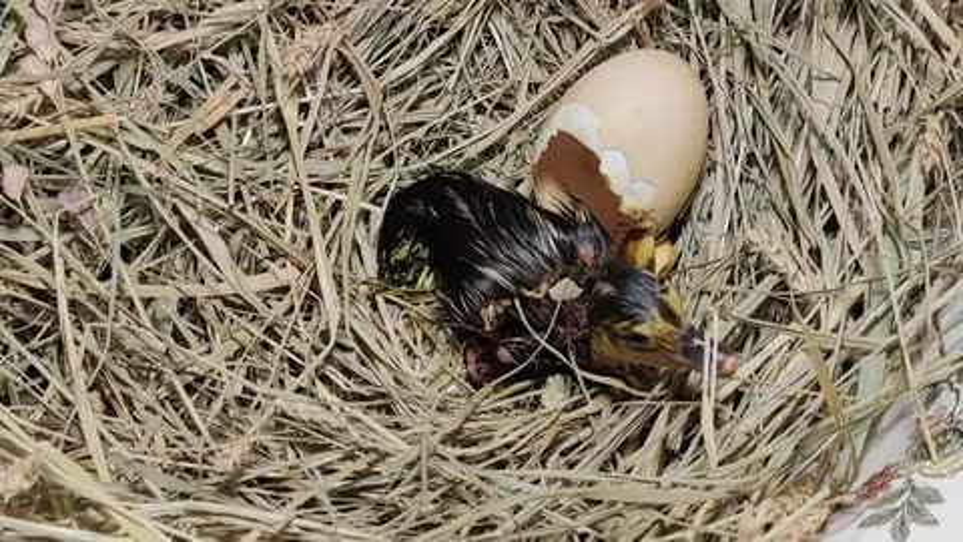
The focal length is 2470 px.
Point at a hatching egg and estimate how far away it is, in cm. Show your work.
Location: (626, 141)
Endpoints: (550, 207), (687, 65)
Size in pixels = sqrt((687 - 550)**2 + (207 - 65)**2) = 197 px
Physical size ~ 5.9 cm
Depth = focal length * physical size / size in pixels = 2470 * 5.9 / 197 = 74.0 cm
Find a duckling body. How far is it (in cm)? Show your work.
Location: (522, 280)
Endpoints: (386, 215), (687, 356)
Size in pixels = sqrt((687 - 386)**2 + (356 - 215)**2) = 332 px
Physical size ~ 10.0 cm
Depth = focal length * physical size / size in pixels = 2470 * 10.0 / 332 = 74.4 cm
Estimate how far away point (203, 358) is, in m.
0.745
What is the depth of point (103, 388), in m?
0.743
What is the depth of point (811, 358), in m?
0.707
